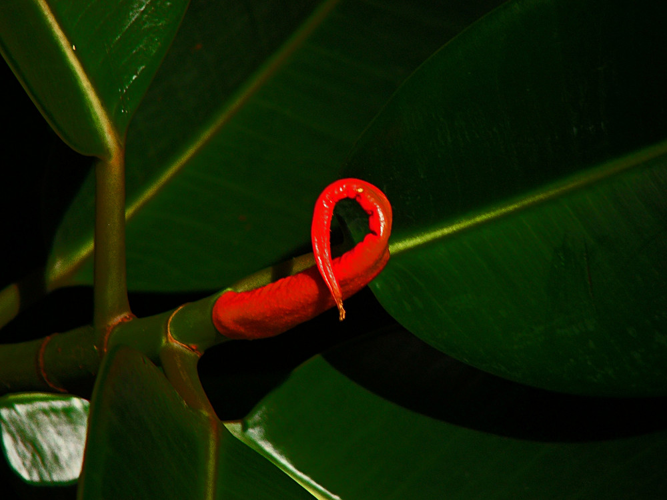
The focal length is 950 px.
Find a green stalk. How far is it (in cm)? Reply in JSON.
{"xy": [110, 245], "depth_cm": 32.9}
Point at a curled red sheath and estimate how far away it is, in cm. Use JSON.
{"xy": [315, 279], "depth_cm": 28.3}
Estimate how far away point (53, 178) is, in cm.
42.1
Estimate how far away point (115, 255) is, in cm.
32.9
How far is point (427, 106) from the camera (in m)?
0.314
